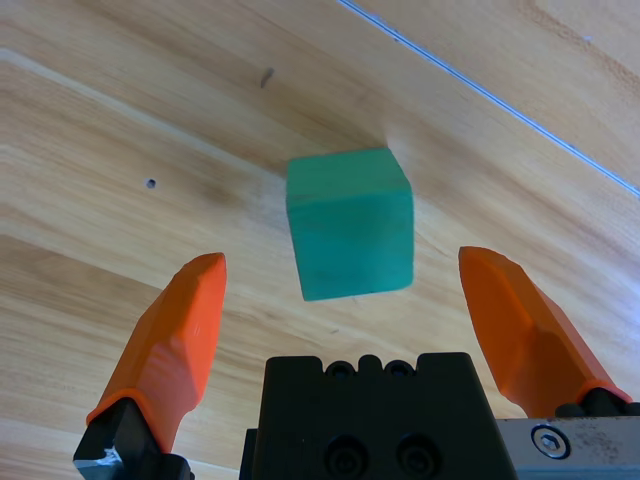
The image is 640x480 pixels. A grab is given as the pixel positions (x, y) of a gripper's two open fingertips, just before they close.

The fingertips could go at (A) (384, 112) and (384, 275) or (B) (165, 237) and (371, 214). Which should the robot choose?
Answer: A

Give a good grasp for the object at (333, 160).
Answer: [[267, 218], [423, 198]]

